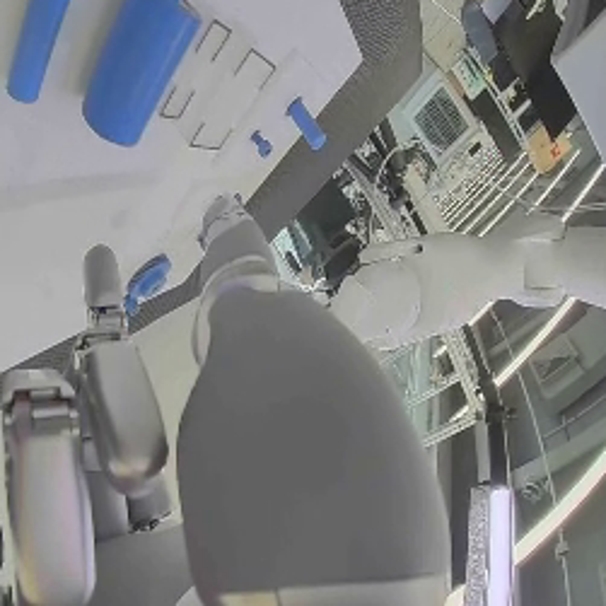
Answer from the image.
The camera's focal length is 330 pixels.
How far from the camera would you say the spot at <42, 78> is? 8.4 cm
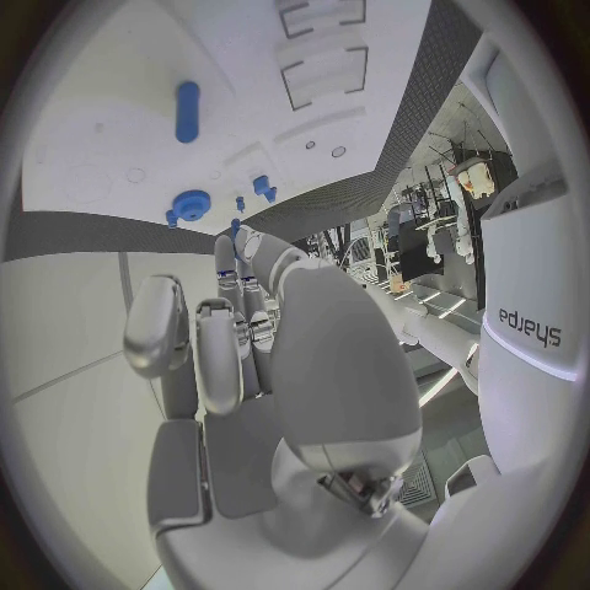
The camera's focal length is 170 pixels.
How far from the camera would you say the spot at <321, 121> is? 14.3 cm
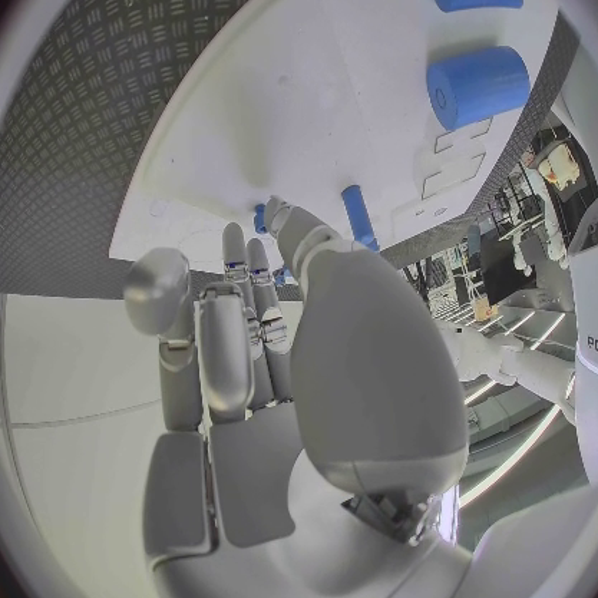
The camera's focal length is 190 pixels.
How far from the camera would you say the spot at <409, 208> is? 21.5 cm
